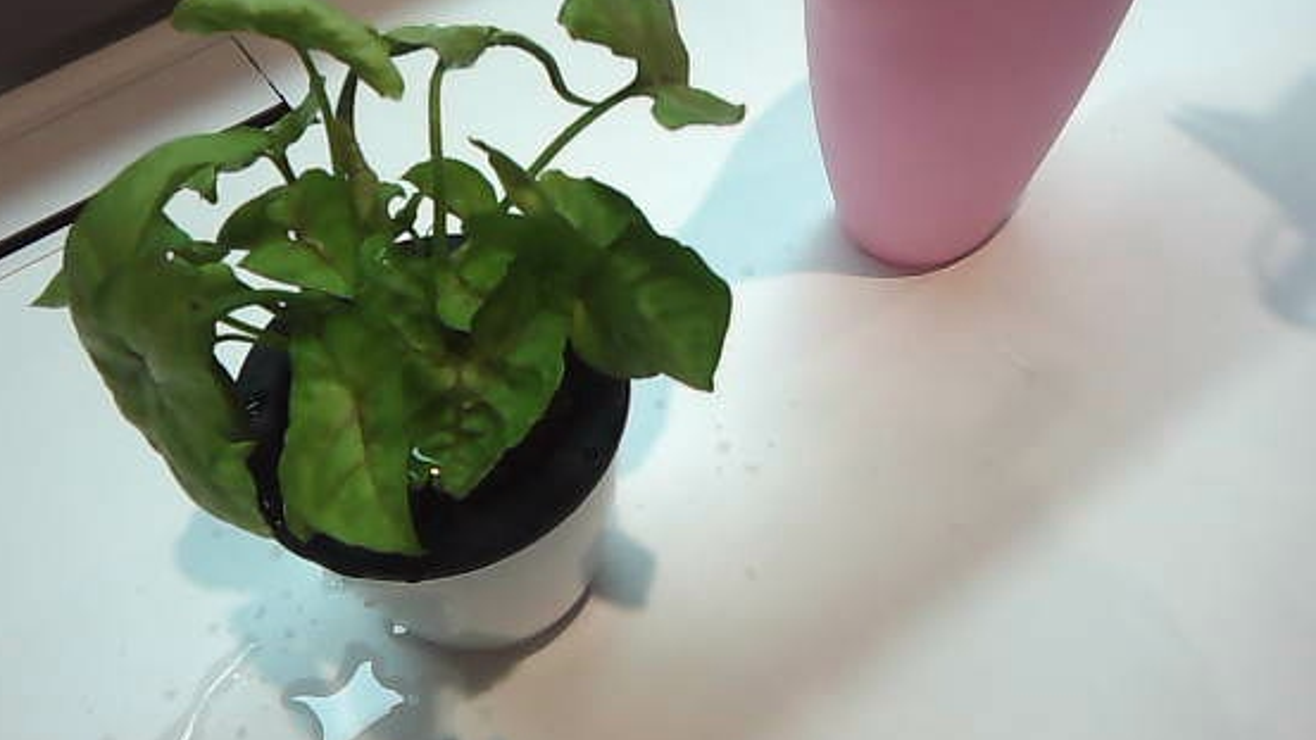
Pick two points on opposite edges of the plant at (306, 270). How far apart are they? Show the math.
Actual size ≈ 15.0 cm
Edge pixels: (57, 277), (699, 259)
Apparent size = sqrt((699 - 57)^2 + (277 - 259)^2) = 642 px
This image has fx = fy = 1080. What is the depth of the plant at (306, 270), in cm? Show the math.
Distance from the camera = focal length * actual size / apparent size = 1080 * 15.0 / 642 = 25.2 cm
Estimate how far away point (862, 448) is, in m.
0.470
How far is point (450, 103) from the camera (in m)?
0.631
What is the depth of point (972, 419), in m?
0.473
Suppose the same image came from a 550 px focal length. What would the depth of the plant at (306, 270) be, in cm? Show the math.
Distance from the camera = focal length * actual size / apparent size = 550 * 15.0 / 642 = 12.9 cm
